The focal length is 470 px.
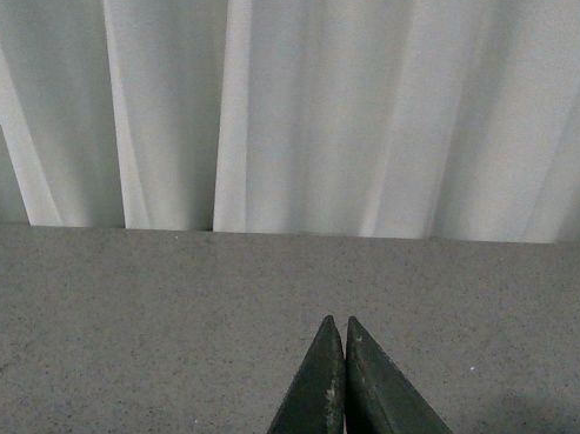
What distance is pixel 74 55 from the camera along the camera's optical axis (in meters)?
0.561

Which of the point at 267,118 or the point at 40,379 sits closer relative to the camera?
the point at 40,379

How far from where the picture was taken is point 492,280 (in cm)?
58.8

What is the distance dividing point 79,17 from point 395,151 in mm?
403

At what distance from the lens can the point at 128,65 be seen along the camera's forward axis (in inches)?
20.54

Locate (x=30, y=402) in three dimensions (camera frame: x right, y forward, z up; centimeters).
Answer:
(-22.6, 39.9, -16.2)

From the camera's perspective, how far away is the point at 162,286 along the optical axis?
1.826ft

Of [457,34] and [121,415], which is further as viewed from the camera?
[457,34]

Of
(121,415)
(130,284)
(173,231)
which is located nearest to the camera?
(121,415)

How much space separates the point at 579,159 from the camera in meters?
0.605

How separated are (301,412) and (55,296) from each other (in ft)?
1.768

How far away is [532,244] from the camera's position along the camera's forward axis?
26.42 inches

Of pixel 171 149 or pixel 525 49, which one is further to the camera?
pixel 171 149

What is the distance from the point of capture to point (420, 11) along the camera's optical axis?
503 millimetres

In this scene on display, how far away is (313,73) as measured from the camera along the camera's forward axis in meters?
0.557

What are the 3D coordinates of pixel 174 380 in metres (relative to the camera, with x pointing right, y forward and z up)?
(-0.107, 0.428, -0.151)

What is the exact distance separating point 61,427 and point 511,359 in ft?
1.383

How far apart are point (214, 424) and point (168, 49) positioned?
399 millimetres

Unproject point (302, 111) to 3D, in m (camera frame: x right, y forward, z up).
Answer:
(0.016, 0.576, 0.128)

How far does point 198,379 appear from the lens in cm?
43.0

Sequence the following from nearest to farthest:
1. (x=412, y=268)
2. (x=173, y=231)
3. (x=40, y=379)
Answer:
(x=40, y=379) → (x=412, y=268) → (x=173, y=231)

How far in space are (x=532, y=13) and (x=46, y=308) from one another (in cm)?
61.7

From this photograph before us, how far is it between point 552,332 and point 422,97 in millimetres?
301
